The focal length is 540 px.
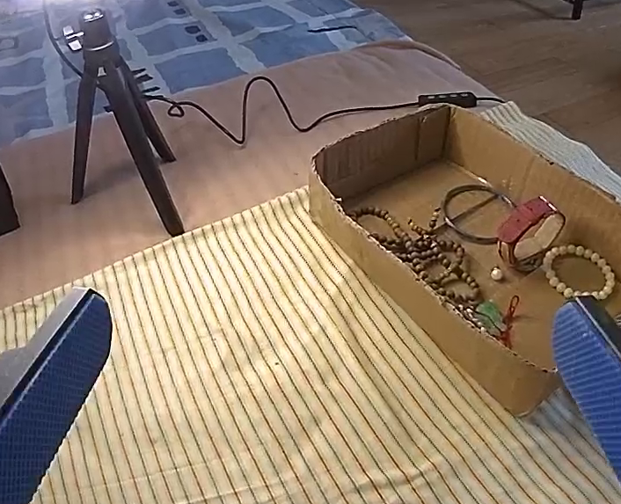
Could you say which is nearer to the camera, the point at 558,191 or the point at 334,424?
the point at 334,424

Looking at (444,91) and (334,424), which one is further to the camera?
(444,91)

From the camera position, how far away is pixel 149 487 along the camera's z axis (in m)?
0.310

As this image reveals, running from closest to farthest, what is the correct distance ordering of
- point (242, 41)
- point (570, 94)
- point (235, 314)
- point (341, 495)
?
point (341, 495), point (235, 314), point (242, 41), point (570, 94)

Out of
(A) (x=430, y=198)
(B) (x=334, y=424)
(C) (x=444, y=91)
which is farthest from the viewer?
(C) (x=444, y=91)

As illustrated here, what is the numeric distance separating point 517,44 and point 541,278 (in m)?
1.355

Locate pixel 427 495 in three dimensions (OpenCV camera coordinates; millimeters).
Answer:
(68, 150, 301)

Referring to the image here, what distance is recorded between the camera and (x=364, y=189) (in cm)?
49.2

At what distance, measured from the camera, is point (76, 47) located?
38.6 centimetres

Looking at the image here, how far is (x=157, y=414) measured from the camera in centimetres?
34.8

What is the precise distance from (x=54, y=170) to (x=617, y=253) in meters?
0.570

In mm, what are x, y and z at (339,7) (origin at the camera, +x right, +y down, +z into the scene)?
(52, -445, 920)

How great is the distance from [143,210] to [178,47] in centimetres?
42.5

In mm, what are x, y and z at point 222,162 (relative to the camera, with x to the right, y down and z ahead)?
(-92, -93, 561)

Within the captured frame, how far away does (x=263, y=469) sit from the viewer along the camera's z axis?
0.321 metres

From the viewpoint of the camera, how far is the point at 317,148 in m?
0.569

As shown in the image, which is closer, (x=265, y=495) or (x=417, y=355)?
(x=265, y=495)

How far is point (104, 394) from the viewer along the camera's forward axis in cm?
35.8

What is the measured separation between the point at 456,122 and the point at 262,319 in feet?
0.864

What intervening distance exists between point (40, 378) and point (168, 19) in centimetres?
96.4

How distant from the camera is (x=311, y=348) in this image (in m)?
0.384

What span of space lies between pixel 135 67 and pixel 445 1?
4.688ft

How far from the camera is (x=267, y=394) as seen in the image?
361mm
